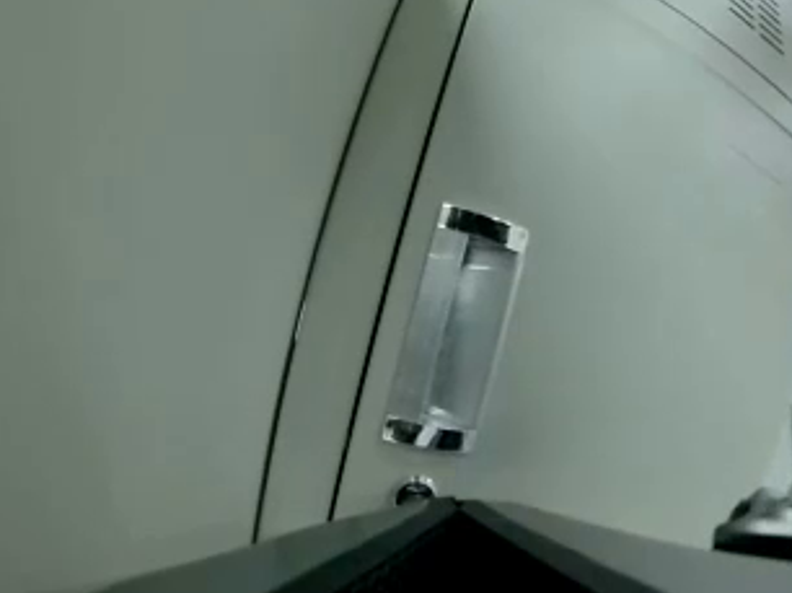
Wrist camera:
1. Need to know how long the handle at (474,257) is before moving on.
I'd guess 106 mm.
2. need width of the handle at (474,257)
About 43 mm across.
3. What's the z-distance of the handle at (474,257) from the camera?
Somewhere near 171 mm.
